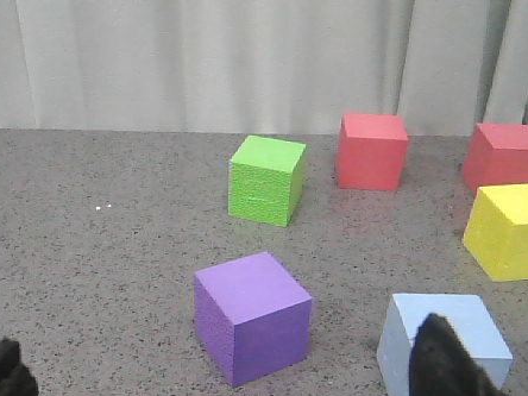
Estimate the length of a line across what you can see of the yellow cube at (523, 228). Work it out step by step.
Physical size ≈ 8.1 cm
Endpoints: (521, 185), (526, 279)
Size in the image = sqrt((526 - 521)^2 + (279 - 185)^2) = 94 px
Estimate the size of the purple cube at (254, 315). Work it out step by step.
Physical size ≈ 8.2 cm
Endpoints: (233, 261), (275, 369)
Size in the image = sqrt((275 - 233)^2 + (369 - 261)^2) = 116 px
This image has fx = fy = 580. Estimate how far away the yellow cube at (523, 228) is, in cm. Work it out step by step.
Distance = focal length * physical size / size in the image = 580 * 8.1 / 94 = 50.0 cm
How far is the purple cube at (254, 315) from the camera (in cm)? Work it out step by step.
Distance = focal length * physical size / size in the image = 580 * 8.2 / 116 = 41.0 cm
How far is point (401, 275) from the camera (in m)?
0.505
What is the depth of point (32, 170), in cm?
64.2
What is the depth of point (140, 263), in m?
0.511
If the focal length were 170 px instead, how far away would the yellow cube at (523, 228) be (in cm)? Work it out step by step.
Distance = focal length * physical size / size in the image = 170 * 8.1 / 94 = 14.6 cm
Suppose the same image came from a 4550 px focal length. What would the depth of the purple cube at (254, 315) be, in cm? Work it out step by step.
Distance = focal length * physical size / size in the image = 4550 * 8.2 / 116 = 321.6 cm
